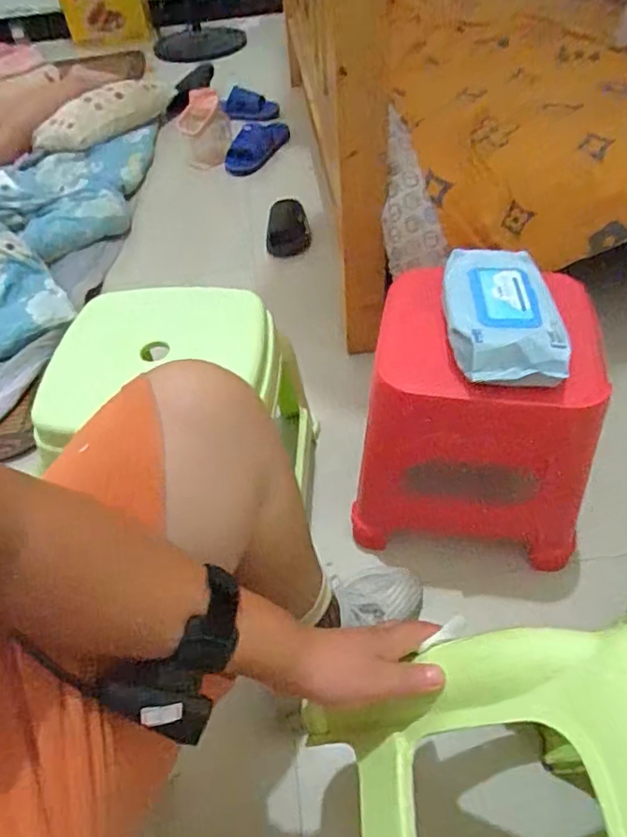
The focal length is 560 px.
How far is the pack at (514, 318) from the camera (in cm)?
61.1
